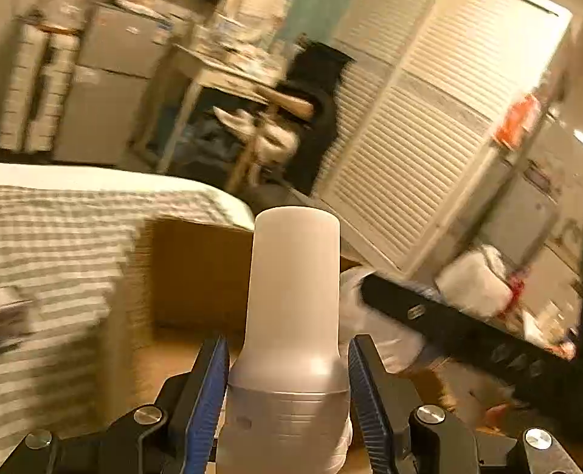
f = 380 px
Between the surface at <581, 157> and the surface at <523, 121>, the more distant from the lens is the surface at <581, 157>.
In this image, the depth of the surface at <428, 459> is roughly 0.2 ft.
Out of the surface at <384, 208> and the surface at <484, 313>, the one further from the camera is the surface at <384, 208>.
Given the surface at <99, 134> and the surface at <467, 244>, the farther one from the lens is the surface at <467, 244>.
